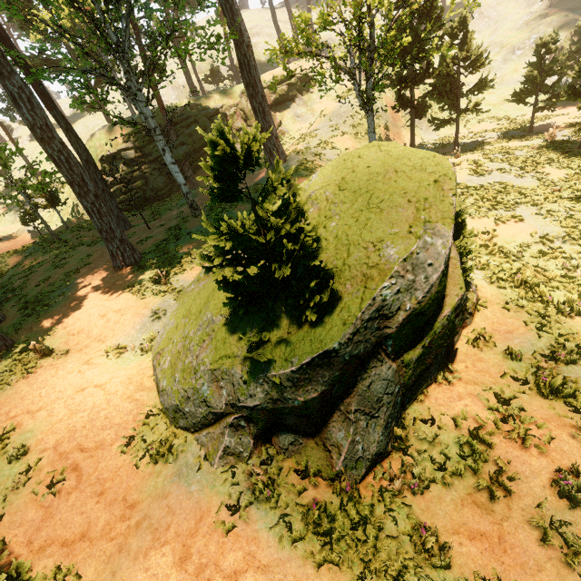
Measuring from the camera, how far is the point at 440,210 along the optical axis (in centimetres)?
611

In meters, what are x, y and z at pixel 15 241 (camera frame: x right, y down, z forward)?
(-28.74, -5.18, 30.41)

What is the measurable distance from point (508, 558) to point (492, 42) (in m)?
54.0

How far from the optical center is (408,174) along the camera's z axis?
6797 millimetres

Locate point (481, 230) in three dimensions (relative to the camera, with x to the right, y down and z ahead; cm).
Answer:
(762, -241, 1159)

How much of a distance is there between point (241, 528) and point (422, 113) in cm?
3001

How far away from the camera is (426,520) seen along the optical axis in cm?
564

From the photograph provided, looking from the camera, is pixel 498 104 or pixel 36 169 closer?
pixel 36 169

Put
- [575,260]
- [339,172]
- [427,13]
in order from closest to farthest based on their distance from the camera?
1. [339,172]
2. [575,260]
3. [427,13]

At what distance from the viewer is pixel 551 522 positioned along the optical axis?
16.6 feet

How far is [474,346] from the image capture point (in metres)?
8.05

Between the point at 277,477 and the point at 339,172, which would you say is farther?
the point at 339,172

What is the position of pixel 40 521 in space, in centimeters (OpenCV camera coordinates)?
(-590, 545, 686)

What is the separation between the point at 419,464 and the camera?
20.8 feet

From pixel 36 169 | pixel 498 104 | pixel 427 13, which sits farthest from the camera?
pixel 498 104

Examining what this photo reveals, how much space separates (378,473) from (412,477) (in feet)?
2.35

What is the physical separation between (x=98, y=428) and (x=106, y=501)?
2253 mm

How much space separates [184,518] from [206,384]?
2702 millimetres

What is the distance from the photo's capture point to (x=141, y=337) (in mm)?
11688

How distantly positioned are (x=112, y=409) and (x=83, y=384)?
186 centimetres

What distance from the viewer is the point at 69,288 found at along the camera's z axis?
15.9 metres

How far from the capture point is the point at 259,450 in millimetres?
6871

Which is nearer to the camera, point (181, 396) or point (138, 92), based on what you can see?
point (181, 396)
